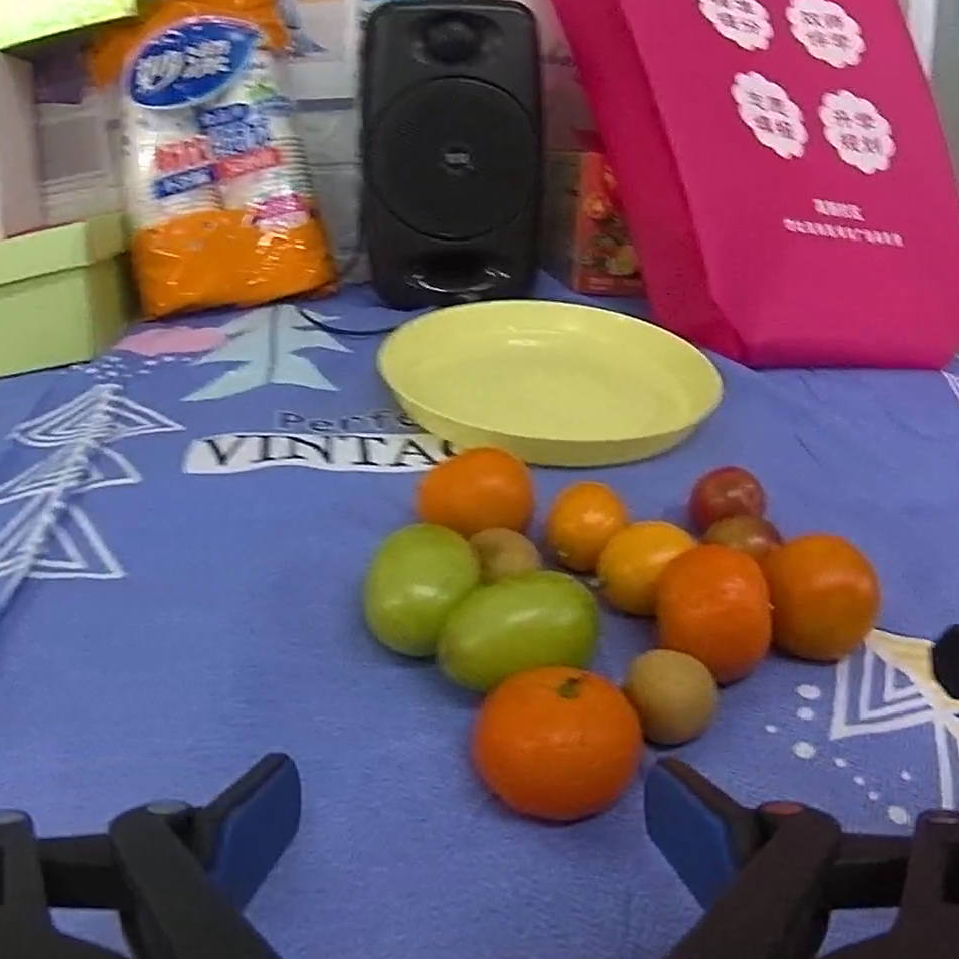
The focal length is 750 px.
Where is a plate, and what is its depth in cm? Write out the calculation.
Location: (573, 386)
Endpoints: (378, 366), (720, 401)
Apparent size = √((720 − 378)² + (401 − 366)²) = 344 px
True size ≈ 18.2 cm
Distance = focal length × true size ÷ apparent size = 750 × 18.2 ÷ 344 = 39.7 cm
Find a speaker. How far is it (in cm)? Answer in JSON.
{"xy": [451, 73], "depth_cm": 41.6}
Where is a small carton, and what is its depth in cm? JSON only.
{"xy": [590, 250], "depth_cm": 51.8}
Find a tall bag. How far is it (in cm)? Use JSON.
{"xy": [752, 73], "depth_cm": 42.2}
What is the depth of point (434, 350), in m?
0.425
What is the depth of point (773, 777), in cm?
18.7
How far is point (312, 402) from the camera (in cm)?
38.8
